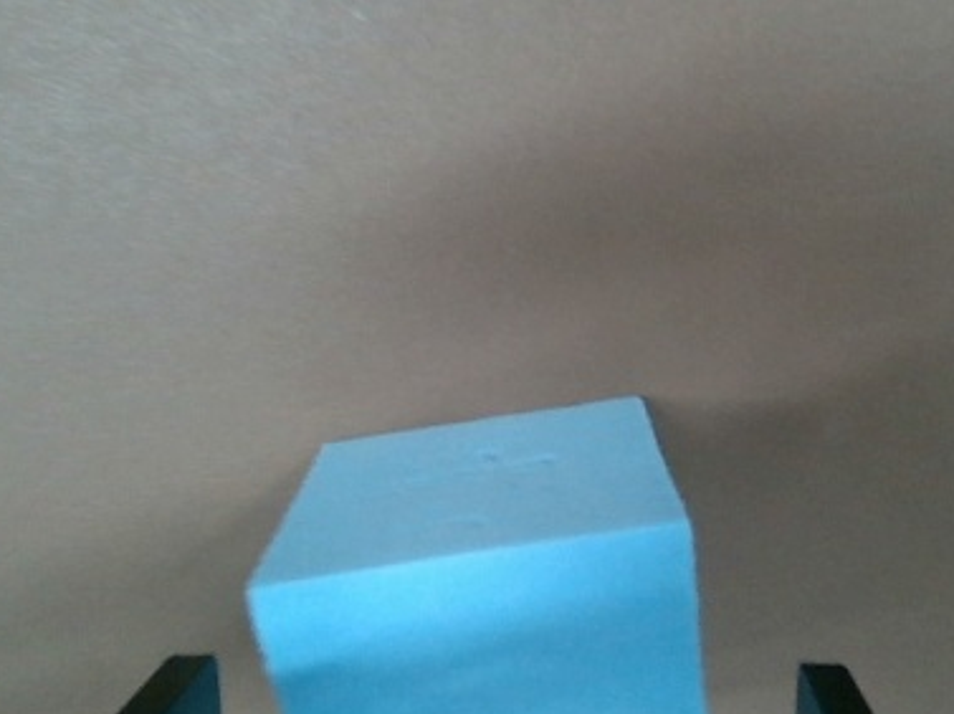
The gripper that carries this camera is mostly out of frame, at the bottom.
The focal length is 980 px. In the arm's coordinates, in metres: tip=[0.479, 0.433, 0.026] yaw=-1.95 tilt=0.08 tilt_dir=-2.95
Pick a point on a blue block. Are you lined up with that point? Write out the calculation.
Blue block: pixel (492, 672)
Spot straight below the gripper: (516, 682)
Offset right in the picture ≈ -0.003 m
Offset up in the picture ≈ 0.018 m
Picture right, in the arm's axes = (cos(yaw), sin(yaw)) = (cos(-1.95), sin(-1.95)) = (-0.370, -0.929)
Picture up, in the arm's axes = (-sin(yaw), cos(yaw)) = (0.929, -0.370)
Move = offset right * picture right + offset up * picture up = -0.003 * (-0.370, -0.929) + 0.018 * (0.929, -0.370) = (0.018, -0.004) m
Goal = tip + move = (0.479, 0.433) + (0.018, -0.004) = (0.497, 0.429) m
Distance to move = sqrt(0.018^2 + (-0.004)^2) = 0.018 m
Lined up (within 0.02 m)? 0.018 < 0.02, so yes
